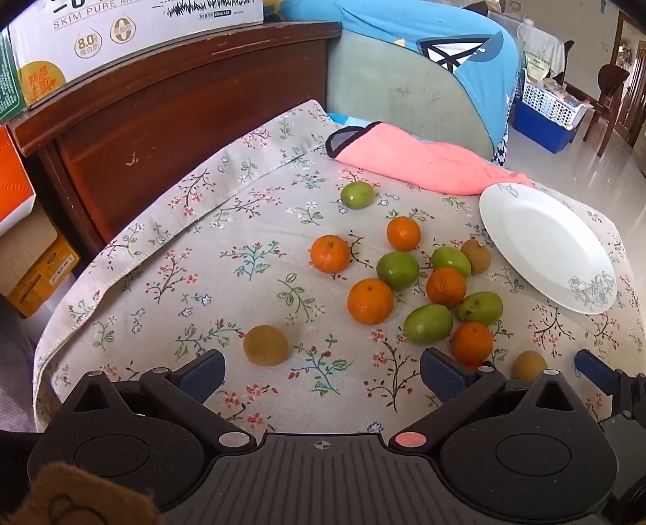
If the orange located at <371, 301> and the brown fruit located at <479, 254> traded places in a tray, with the brown fruit located at <479, 254> moving to where the orange located at <371, 301> is, which way in the image would the brown fruit located at <479, 254> move, right or left?
left

After a vertical flip of this frame, where would the brown fruit located at <479, 254> appear: right or left?
right

